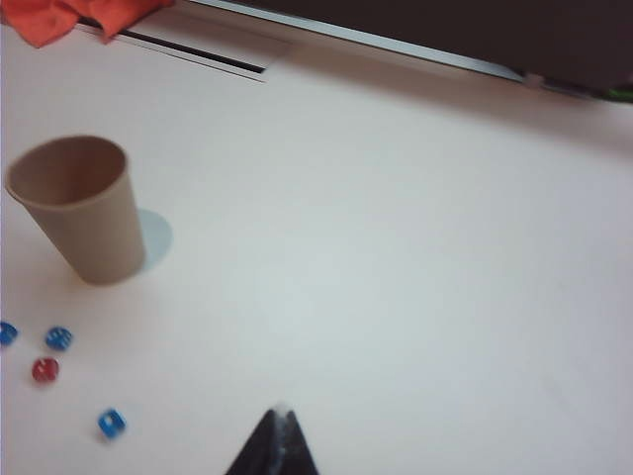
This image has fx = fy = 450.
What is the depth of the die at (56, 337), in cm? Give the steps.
Actual size ≈ 1.6 cm
Edges: (48, 333), (69, 344)
Size in the image = √((69 - 48)² + (344 - 333)²) = 24 px
Distance from the camera = focal length × actual size / size in the image = 450 × 1.6 / 24 = 30.0 cm
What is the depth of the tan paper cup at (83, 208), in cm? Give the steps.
Actual size ≈ 7.0 cm
Edges: (49, 238), (127, 172)
Size in the image = √((127 - 49)² + (238 - 172)²) = 102 px
Distance from the camera = focal length × actual size / size in the image = 450 × 7.0 / 102 = 30.9 cm
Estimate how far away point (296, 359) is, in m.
0.317
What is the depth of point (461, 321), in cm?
34.6
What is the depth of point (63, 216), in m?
0.279
